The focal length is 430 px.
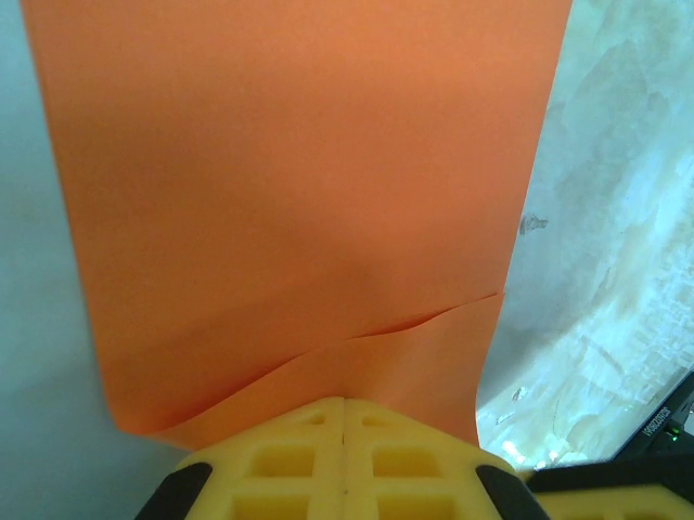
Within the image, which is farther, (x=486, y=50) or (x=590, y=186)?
(x=590, y=186)

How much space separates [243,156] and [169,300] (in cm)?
2.4

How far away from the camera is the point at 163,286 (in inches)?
2.39

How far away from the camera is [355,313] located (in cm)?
8.7

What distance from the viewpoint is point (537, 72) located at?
0.309ft

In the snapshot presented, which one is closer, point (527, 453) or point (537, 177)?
point (537, 177)

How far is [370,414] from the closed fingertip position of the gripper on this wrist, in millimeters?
14

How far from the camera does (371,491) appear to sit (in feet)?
0.187

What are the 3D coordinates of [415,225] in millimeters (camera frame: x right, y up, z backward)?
(16, 8, -88)

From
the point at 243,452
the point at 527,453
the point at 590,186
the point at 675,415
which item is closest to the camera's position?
the point at 243,452

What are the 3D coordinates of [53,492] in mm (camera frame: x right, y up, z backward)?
(-42, -33, -62)

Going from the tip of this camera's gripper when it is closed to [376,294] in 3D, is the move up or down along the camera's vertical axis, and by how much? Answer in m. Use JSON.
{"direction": "up", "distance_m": 0.028}

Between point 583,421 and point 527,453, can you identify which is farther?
point 583,421

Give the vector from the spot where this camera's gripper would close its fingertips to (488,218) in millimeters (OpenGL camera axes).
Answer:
(35, 45, -9)

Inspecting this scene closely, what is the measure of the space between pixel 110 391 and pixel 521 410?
0.148 meters

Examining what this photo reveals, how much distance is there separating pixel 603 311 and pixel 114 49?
0.194 meters

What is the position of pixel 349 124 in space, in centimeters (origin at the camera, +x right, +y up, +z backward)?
(0.2, 2.3, -7.0)

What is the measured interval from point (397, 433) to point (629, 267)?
157 mm

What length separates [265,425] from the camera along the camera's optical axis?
0.252ft

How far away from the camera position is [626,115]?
128 millimetres

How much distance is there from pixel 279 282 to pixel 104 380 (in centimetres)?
3.0

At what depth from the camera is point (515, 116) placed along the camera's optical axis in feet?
0.313

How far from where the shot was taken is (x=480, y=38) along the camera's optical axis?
0.265ft

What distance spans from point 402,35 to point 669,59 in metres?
0.115

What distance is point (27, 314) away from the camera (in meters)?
0.051

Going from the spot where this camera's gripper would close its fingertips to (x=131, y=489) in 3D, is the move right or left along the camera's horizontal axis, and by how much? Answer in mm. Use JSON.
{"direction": "left", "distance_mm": 35}

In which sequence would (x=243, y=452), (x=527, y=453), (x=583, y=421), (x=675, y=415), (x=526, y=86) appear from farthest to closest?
1. (x=675, y=415)
2. (x=583, y=421)
3. (x=527, y=453)
4. (x=526, y=86)
5. (x=243, y=452)
